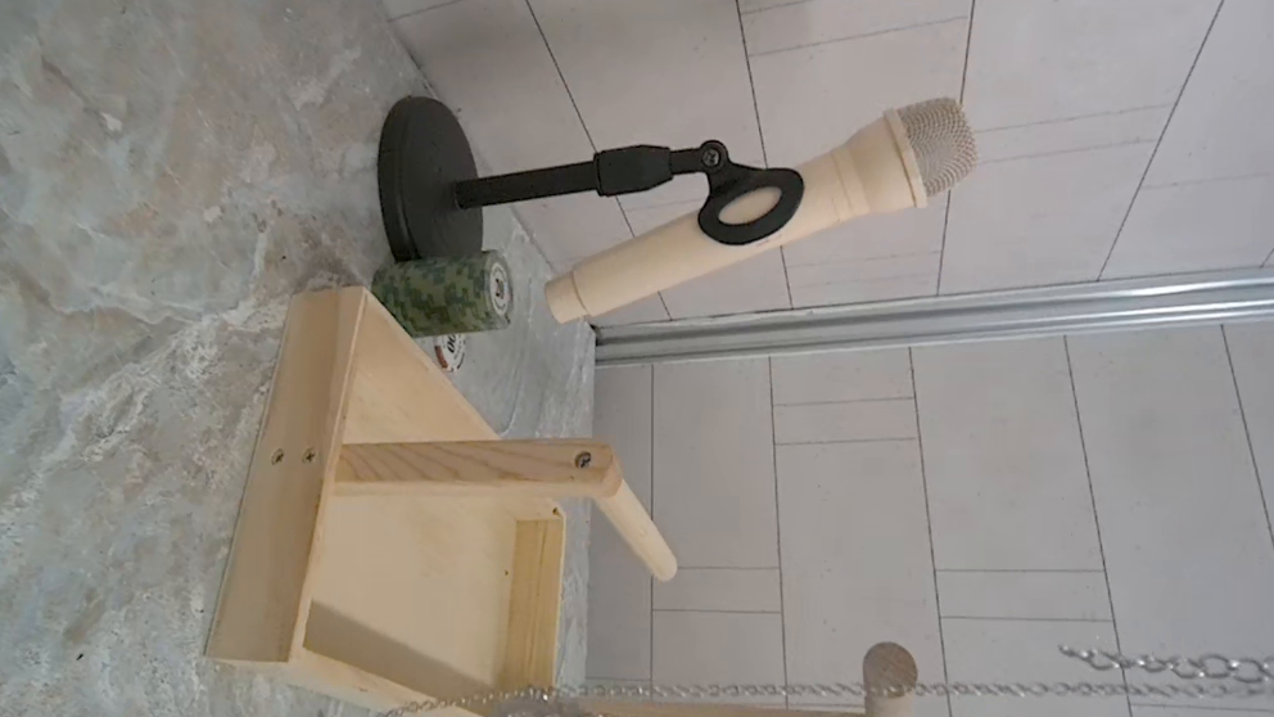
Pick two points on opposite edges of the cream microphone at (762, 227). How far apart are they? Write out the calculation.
Real span ≈ 22.1 cm
Edges: (572, 321), (970, 126)
Apparent span = √((970 - 572)² + (321 - 126)²) = 443 px
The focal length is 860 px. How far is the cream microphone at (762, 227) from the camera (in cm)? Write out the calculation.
Depth = focal length · real span / apparent span = 860 · 22.1 / 443 = 42.9 cm
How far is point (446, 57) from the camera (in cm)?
56.4
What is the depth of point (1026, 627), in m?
0.717
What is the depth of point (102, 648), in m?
0.274
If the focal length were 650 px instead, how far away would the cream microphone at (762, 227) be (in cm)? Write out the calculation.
Depth = focal length · real span / apparent span = 650 · 22.1 / 443 = 32.4 cm
